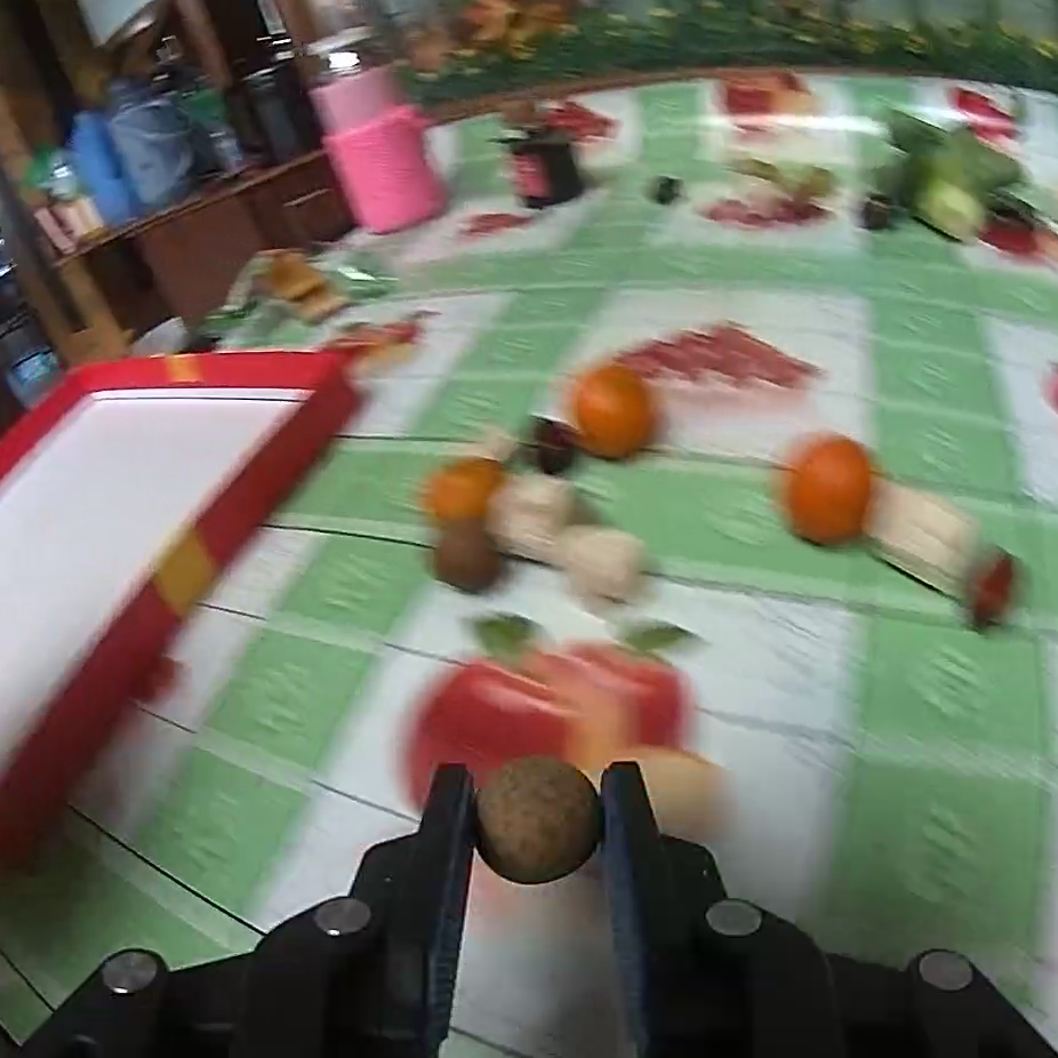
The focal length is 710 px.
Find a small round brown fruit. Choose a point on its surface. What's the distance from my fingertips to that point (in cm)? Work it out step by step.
Where the fingertips would meet: pixel (537, 803), depth ≈ 12.9 cm
Small round brown fruit: pixel (536, 807), depth ≈ 11.3 cm
Ahead = object depth - fingertip depth = 11.3 - 12.9 = -1.6 cm
Right of the fingertips ≈ 0.0 cm
Down from the fingertips ≈ -0.4 cm
Distance = √(ahead² + right² + down²) = √((-1.6)² + 0.0² + (-0.4)²) = 1.6 cm
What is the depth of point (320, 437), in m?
0.297
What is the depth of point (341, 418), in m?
0.306
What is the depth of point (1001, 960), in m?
0.115
